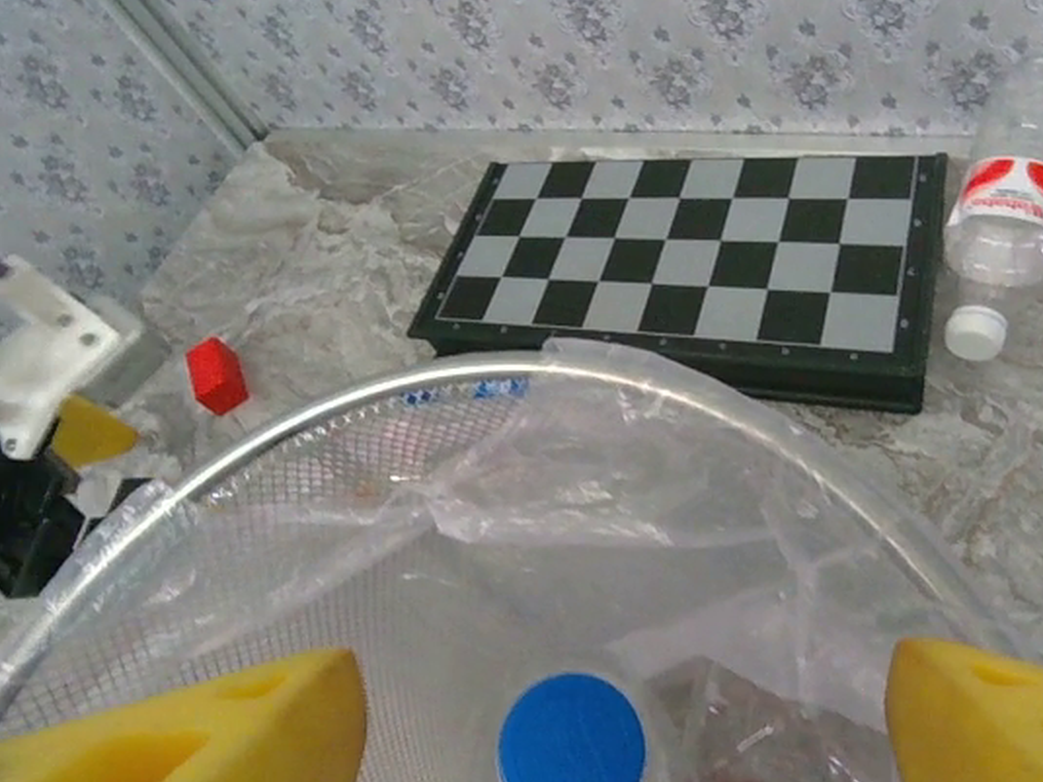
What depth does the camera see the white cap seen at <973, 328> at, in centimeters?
42.8cm

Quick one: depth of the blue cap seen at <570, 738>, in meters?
0.153m

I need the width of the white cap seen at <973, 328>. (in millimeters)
31mm

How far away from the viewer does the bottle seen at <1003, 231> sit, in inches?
17.4in

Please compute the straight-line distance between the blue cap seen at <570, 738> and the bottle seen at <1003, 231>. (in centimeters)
40.8cm

